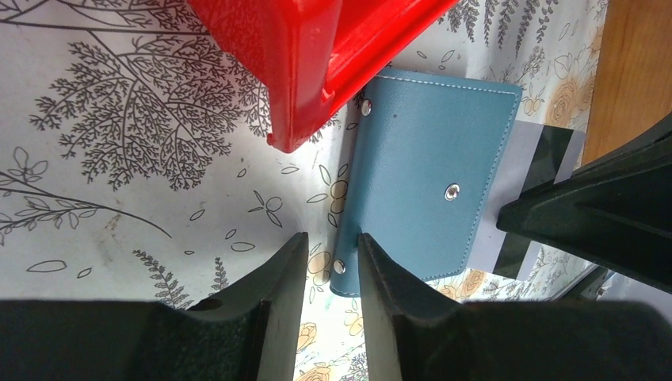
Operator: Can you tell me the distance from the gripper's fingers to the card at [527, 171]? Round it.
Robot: The fingertips are 10 cm from the card at [527, 171].
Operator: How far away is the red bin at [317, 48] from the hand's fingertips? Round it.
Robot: Close to 11 cm.
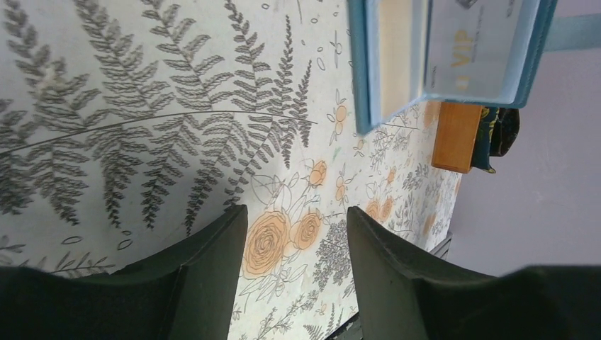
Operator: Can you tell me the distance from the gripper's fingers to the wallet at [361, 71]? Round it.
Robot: The fingertips are 11 cm from the wallet at [361, 71].
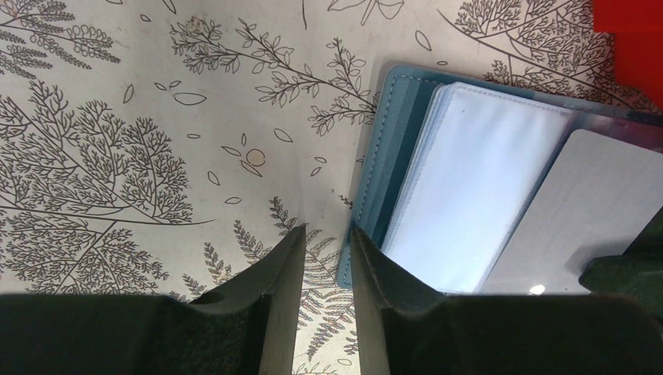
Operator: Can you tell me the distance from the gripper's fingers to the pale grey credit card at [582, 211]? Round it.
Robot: The fingertips are 10 cm from the pale grey credit card at [582, 211].
